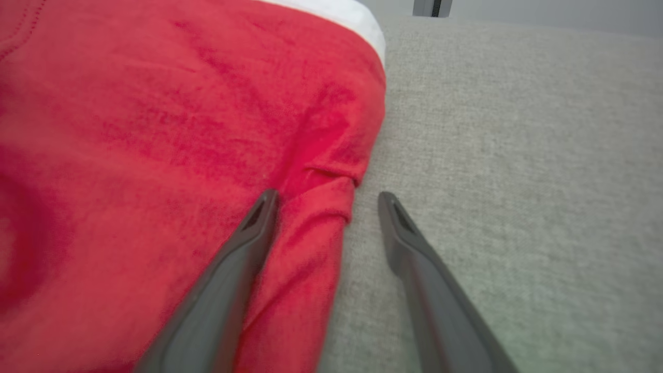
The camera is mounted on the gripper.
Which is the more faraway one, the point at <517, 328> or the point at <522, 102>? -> That's the point at <522, 102>.
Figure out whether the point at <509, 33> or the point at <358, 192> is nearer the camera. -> Should be the point at <358, 192>.
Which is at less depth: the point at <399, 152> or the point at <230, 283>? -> The point at <230, 283> is closest.
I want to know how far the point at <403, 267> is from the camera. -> 0.078 m, roughly.
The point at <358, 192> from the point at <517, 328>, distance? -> They're about 0.066 m apart.
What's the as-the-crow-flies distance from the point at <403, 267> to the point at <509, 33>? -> Just about 0.201 m.
